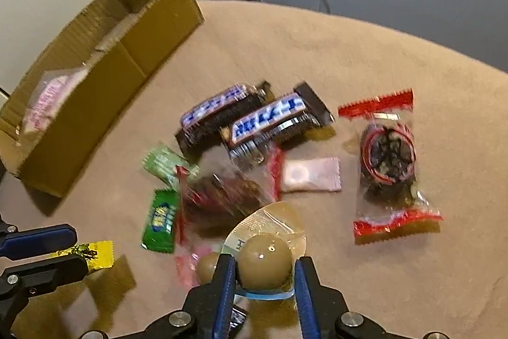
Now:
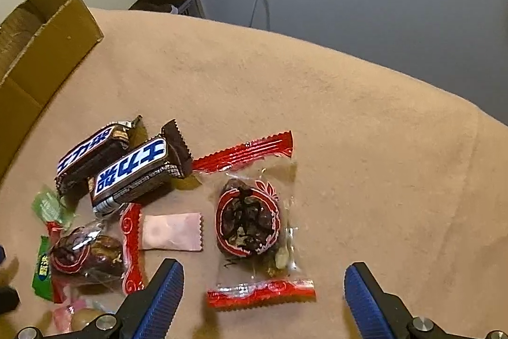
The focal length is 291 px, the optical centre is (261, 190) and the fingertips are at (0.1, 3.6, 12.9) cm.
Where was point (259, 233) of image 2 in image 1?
[401, 164]
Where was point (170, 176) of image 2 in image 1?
[309, 126]
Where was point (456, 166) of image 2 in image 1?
out of view
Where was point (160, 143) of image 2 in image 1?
[297, 98]
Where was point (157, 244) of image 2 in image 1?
[298, 186]
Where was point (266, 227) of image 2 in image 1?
[407, 159]
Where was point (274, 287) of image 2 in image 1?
[410, 215]
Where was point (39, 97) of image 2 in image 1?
[145, 67]
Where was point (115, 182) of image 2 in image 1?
[256, 129]
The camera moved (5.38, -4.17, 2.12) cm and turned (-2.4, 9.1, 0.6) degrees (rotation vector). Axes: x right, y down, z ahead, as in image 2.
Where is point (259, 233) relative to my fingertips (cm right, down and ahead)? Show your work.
Match in image 1: (401, 164)
Lens distortion: too large to triangulate
Estimated depth ≈ 13.4 cm
Right of the camera = (x − centre x) × depth ÷ focal length = (259 − 261) × 13.4 ÷ 291 = -0.1 cm
Down from the camera = (y − centre y) × depth ÷ focal length = (233 − 190) × 13.4 ÷ 291 = 2.0 cm
Offset = (right, down, depth) − fingertips = (-0.1, 2.0, 13.4) − (0.1, 3.6, 12.9) = (-0.2, -1.6, 0.5) cm
Is that point where the fingertips would close? maybe
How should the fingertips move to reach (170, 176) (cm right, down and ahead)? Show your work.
Match in image 1: (309, 126)
Lens distortion: small
With the camera's turn undone = (309, 126) rotated by (2.4, -9.1, -0.6) degrees = (262, 114)
Parallax in x = 262 − 170 = 92 px
Pixels from centre = 262 − 261 = 1 px
Depth = (focal length × move right − pixels from centre × move ahead) ÷ parallax = (291 × 5.38 − 1 × 2.12) ÷ 92 = (1565.58 − 2.12) ÷ 92 = 1563.46 ÷ 92 = 17.0 cm
Right of the camera ≈ -5.5 cm
Down from the camera ≈ -0.9 cm
Offset = (right, down, depth) − fingertips = (-5.5, -0.9, 17.0) − (0.1, 3.6, 12.9) = (-5.6, -4.5, 4.1) cm
Is that point where the fingertips would close? no
